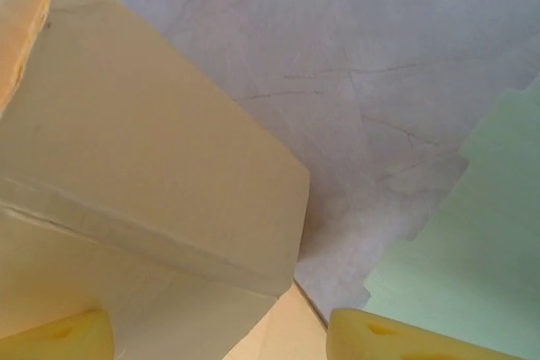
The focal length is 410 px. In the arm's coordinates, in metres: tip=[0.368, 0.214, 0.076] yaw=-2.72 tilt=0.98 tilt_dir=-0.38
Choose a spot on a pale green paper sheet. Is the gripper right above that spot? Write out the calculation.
Pale green paper sheet: pixel (472, 279)
Going straight down, the gripper lands at: (358, 303)
Error right in the picture ≈ 0.035 m
Error up in the picture ≈ 0.009 m
Picture right, in the arm's axes = (cos(yaw), sin(yaw)) = (cos(-2.72), sin(-2.72)) = (-0.912, -0.409)
Picture up, in the arm's axes = (-sin(yaw), cos(yaw)) = (0.409, -0.912)
Move = error right × picture right + error up × picture up = 0.035 × (-0.912, -0.409) + 0.009 × (0.409, -0.912) = (-0.028, -0.023) m
Goal = tip + move = (0.368, 0.214) + (-0.028, -0.023) = (0.340, 0.191) m
Length of the move = √((-0.028)² + (-0.023)²) = 0.036 m
Lined up (within 0.02 m)? 0.036 ≥ 0.02, so no
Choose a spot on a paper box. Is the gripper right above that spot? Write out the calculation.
Paper box: pixel (126, 192)
Going straight down, the gripper lands at: (358, 303)
Error right in the picture ≈ -0.001 m
Error up in the picture ≈ 0.029 m
Picture right, in the arm's axes = (cos(yaw), sin(yaw)) = (cos(-2.72), sin(-2.72)) = (-0.912, -0.409)
Picture up, in the arm's axes = (-sin(yaw), cos(yaw)) = (0.409, -0.912)
Move = error right × picture right + error up × picture up = -0.001 × (-0.912, -0.409) + 0.029 × (0.409, -0.912) = (0.013, -0.026) m
Goal = tip + move = (0.368, 0.214) + (0.013, -0.026) = (0.381, 0.188) m
Length of the move = √(0.013² + (-0.026)²) = 0.029 m
Lined up (within 0.02 m)? 0.029 ≥ 0.02, so no
